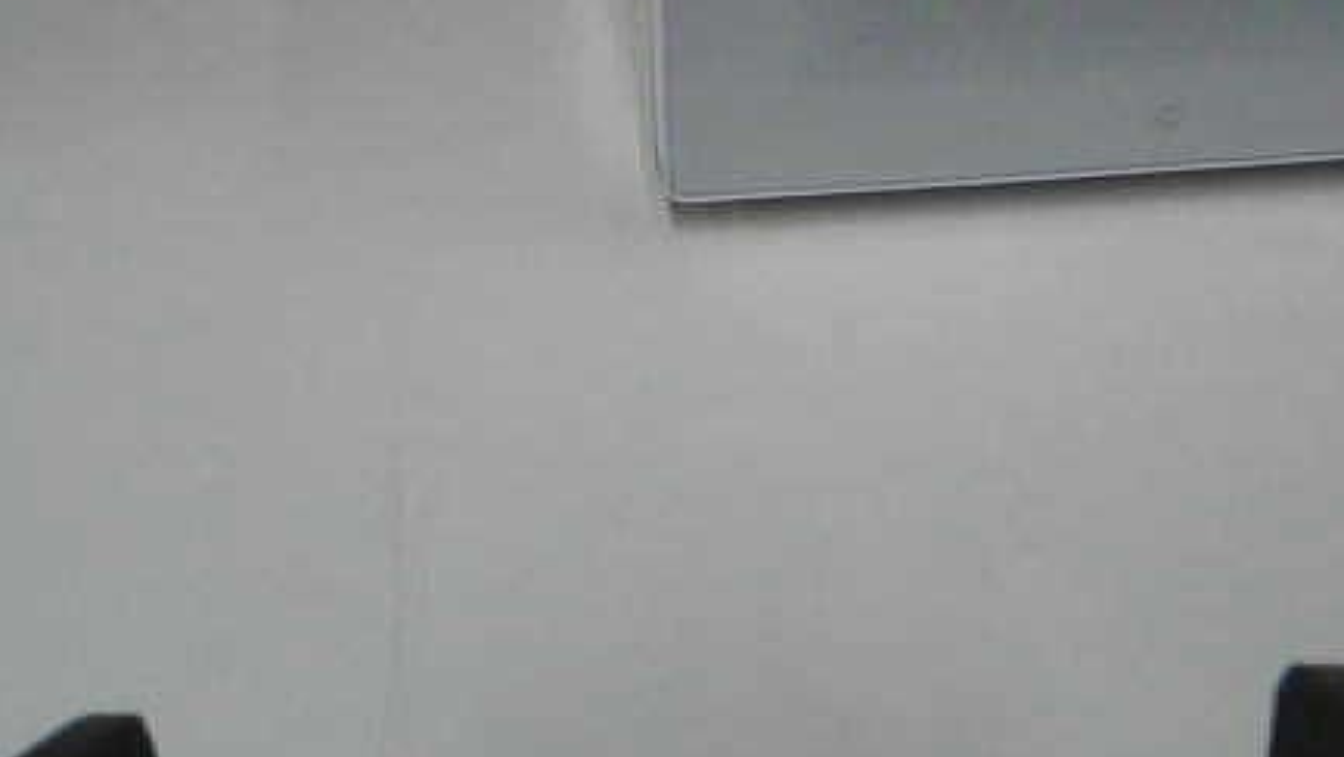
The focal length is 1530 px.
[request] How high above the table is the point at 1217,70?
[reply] Around 2.0 inches
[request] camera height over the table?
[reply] Around 14.6 inches
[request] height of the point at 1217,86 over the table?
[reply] Around 1.8 inches
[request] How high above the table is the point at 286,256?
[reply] Around 0.0 inches
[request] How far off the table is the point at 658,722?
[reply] Around 0.0 inches
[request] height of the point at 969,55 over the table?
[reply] Around 2.6 inches
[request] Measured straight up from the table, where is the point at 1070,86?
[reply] Around 2.0 inches
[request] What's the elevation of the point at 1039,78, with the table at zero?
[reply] Around 2.1 inches
